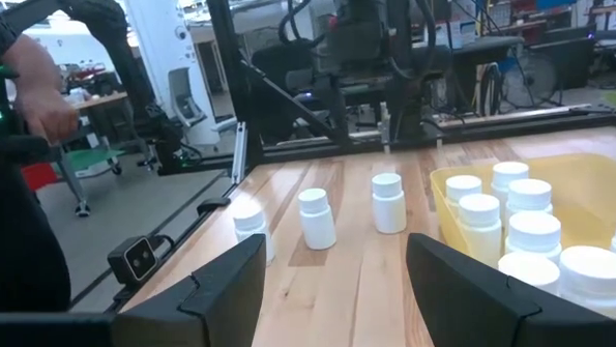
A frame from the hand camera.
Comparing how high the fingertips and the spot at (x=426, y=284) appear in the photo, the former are higher.
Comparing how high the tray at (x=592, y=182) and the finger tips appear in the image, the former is higher.
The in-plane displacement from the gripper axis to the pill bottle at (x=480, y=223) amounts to 15.1 centimetres right and 8.4 centimetres down.
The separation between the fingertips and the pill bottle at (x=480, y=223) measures 25.2 centimetres.
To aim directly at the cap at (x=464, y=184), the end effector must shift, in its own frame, down.
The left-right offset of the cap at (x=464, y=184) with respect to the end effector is 15.8 centimetres right.
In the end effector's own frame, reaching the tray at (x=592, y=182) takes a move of 31.5 centimetres right, 7.2 centimetres down and 26.3 centimetres forward.
